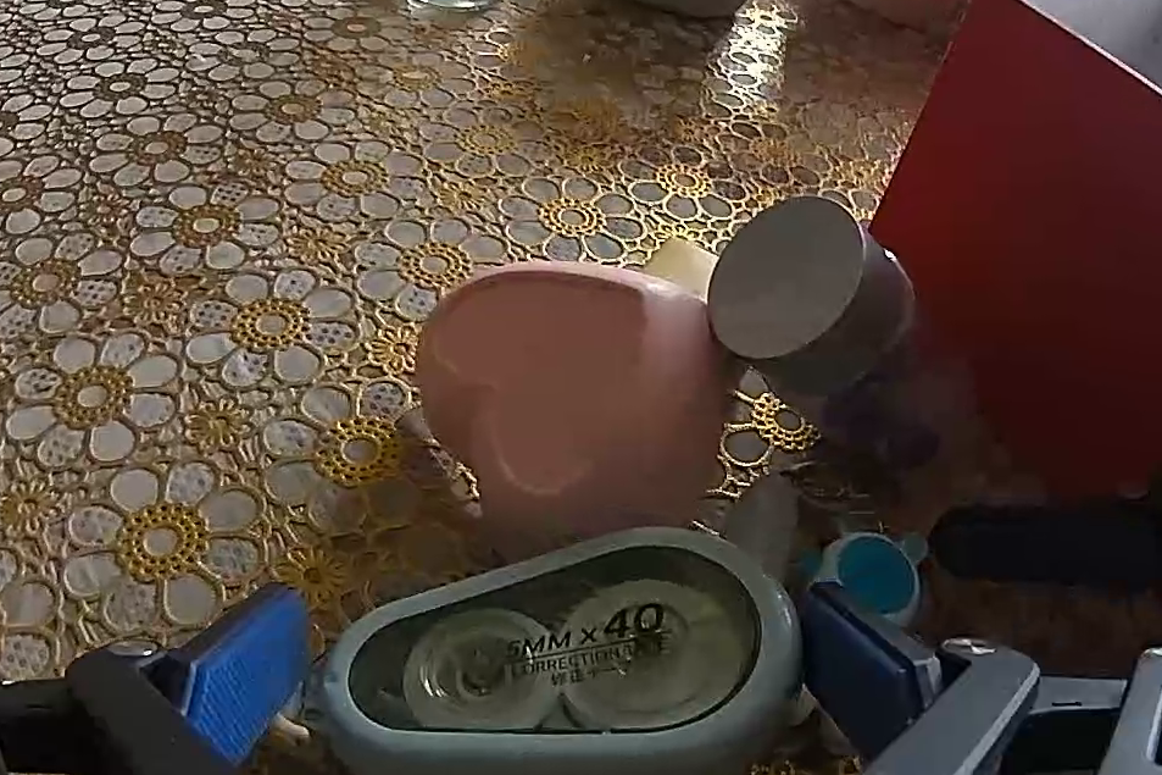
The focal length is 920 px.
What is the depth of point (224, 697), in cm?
10.0
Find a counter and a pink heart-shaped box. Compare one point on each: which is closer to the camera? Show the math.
Counter: at (11, 295), depth ≈ 20.8 cm
Pink heart-shaped box: at (562, 383), depth ≈ 17.3 cm
Comparison: 17.3 < 20.8
Answer: pink heart-shaped box
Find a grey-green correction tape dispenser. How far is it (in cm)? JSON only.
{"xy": [562, 663], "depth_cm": 13.3}
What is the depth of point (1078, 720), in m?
0.08
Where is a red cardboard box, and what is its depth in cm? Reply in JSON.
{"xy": [1112, 248], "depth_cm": 19.2}
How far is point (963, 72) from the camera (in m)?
0.21
